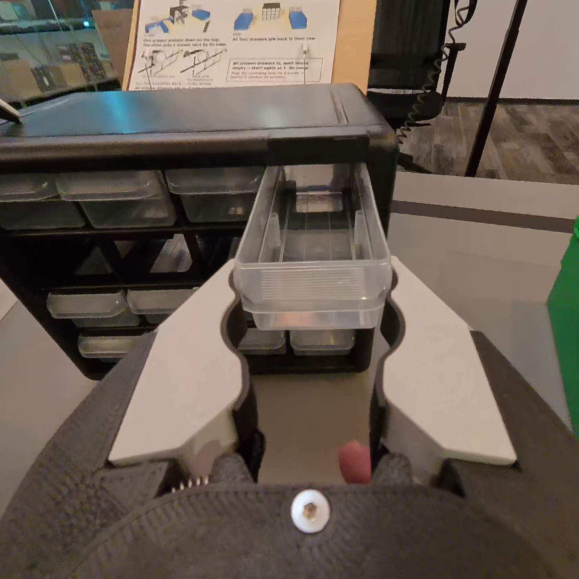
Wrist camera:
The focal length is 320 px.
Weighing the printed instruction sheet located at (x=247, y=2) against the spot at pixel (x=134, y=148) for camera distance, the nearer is the spot at pixel (x=134, y=148).
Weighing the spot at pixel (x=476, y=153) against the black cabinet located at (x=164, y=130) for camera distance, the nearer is the black cabinet located at (x=164, y=130).
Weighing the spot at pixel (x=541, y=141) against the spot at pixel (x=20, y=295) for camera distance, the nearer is the spot at pixel (x=20, y=295).
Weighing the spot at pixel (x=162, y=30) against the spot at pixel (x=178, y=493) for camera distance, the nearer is the spot at pixel (x=178, y=493).
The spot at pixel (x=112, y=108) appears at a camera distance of 23.5 centimeters.
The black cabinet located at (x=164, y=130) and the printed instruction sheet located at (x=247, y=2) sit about 39.0 centimeters from each other.
